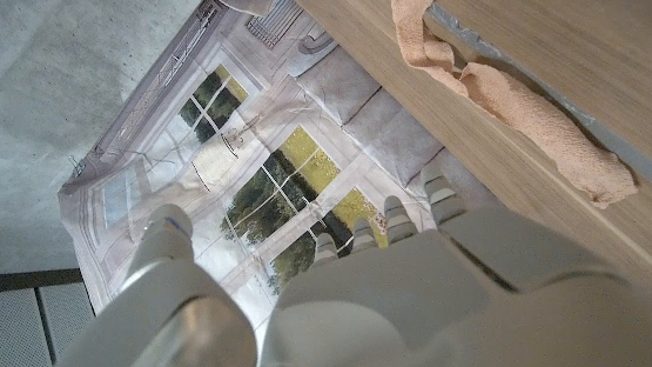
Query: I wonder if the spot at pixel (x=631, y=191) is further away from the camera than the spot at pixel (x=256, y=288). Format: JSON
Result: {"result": false}
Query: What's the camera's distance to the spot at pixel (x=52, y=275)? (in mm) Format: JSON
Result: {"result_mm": 1282}
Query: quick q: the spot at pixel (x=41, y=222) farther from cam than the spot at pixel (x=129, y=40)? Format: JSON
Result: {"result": true}
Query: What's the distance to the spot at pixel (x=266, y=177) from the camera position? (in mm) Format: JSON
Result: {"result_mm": 610}
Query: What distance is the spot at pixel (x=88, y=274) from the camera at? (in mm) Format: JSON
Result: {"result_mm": 682}
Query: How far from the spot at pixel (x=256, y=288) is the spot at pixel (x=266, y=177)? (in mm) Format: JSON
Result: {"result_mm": 228}
